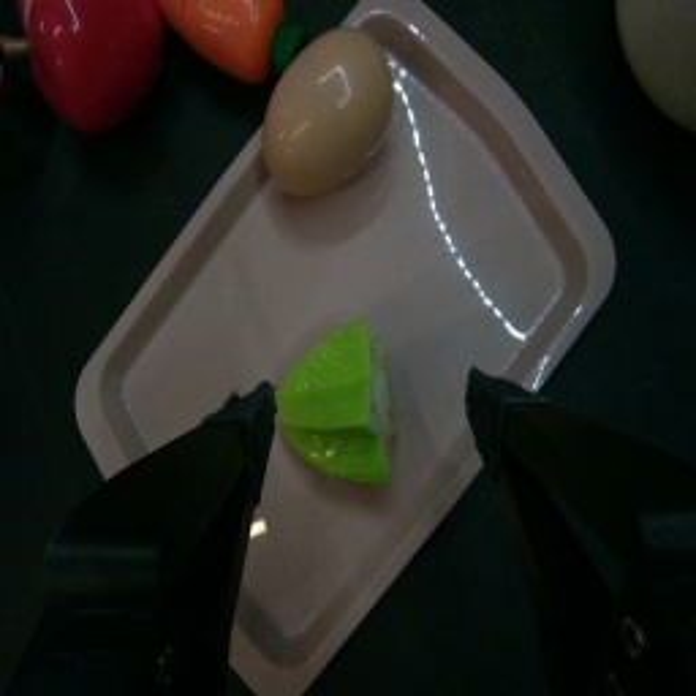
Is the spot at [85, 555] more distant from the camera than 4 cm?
Yes

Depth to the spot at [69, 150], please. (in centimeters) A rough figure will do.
22

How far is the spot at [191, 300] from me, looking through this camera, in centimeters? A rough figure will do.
20

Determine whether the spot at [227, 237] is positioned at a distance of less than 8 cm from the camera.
No

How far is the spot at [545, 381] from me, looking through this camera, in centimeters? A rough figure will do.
19

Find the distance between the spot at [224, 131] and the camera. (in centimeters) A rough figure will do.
21

